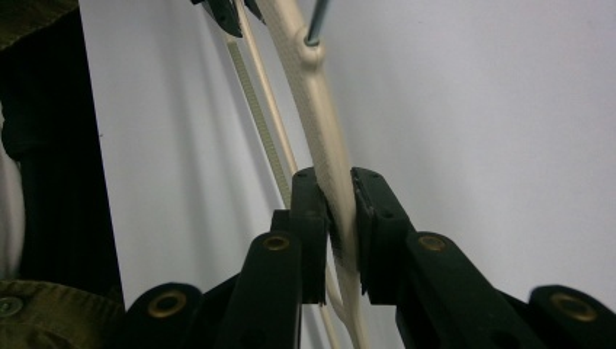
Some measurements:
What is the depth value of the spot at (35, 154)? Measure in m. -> 0.220 meters
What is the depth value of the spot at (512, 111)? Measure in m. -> 0.218 meters
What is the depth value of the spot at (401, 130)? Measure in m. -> 0.211 meters
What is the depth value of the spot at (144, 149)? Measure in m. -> 0.198 meters
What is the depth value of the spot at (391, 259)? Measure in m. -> 0.080 meters
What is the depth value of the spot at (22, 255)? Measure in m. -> 0.216 meters
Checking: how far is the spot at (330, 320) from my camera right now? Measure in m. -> 0.194 meters
